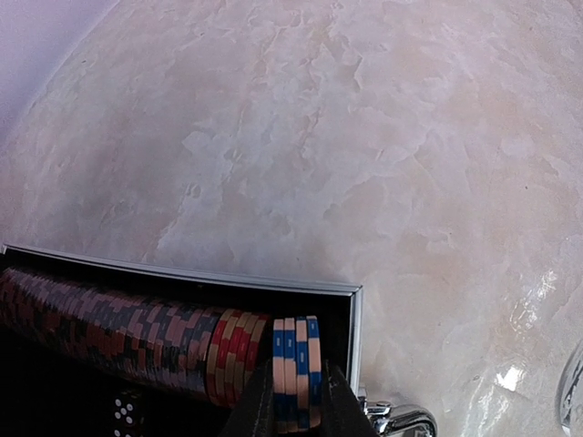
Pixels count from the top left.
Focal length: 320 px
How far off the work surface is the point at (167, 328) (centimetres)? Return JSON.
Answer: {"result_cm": 4.2}
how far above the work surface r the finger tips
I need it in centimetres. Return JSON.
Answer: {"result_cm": 4.4}
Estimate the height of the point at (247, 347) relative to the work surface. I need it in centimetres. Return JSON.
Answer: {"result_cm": 4.4}
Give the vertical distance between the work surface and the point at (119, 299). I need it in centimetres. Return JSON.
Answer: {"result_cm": 3.7}
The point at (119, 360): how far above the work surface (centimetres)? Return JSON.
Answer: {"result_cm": 4.3}
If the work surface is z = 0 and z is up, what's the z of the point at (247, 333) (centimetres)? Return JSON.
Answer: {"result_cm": 4.1}
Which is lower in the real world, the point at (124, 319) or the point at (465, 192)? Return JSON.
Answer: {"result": "point at (465, 192)"}
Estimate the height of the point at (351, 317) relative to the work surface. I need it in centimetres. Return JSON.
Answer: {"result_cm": 3.3}
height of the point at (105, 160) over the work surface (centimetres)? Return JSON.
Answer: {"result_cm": 0.0}
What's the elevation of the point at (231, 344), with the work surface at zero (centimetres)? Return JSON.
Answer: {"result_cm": 4.4}
